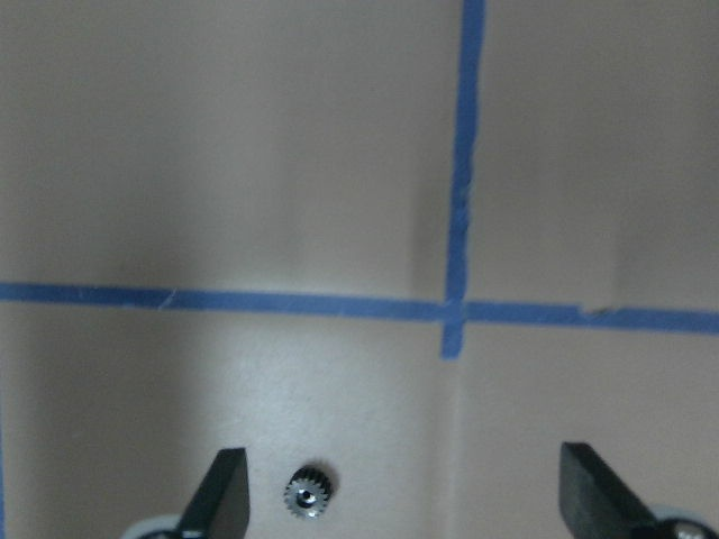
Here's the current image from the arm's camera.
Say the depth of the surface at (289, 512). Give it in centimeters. 26.1cm
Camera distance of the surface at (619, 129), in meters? 0.221m
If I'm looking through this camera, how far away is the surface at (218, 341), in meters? 0.257m
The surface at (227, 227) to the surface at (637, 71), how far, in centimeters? 19.3cm
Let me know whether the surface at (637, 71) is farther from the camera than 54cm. Nope
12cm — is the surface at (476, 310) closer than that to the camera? Nope
